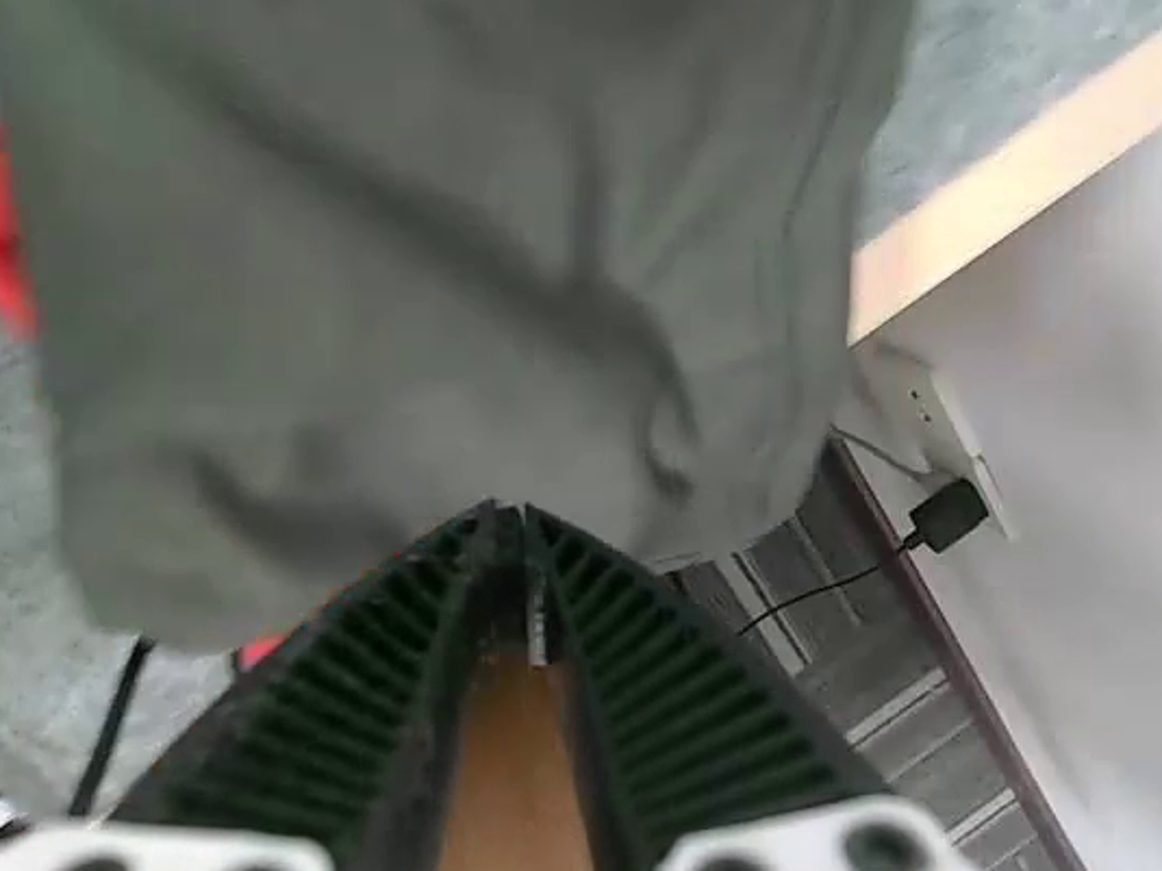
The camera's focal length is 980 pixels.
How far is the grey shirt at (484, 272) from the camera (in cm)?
22.4
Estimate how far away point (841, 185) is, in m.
0.243
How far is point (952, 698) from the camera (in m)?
1.103
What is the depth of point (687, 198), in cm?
23.5
